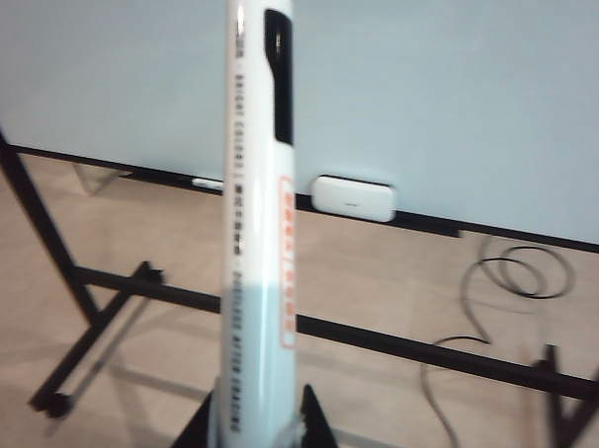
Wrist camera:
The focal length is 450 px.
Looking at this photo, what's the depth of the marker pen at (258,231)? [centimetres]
Roughly 8.5 cm from the viewpoint.
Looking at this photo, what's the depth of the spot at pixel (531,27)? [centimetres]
Roughly 50.6 cm from the viewpoint.
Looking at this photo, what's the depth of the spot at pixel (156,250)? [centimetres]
Roughly 171.0 cm from the viewpoint.
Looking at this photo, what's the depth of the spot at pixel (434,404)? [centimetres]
Roughly 118.8 cm from the viewpoint.
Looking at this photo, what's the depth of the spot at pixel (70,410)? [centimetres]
Roughly 123.6 cm from the viewpoint.
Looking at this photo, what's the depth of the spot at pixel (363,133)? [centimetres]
Roughly 65.8 cm from the viewpoint.
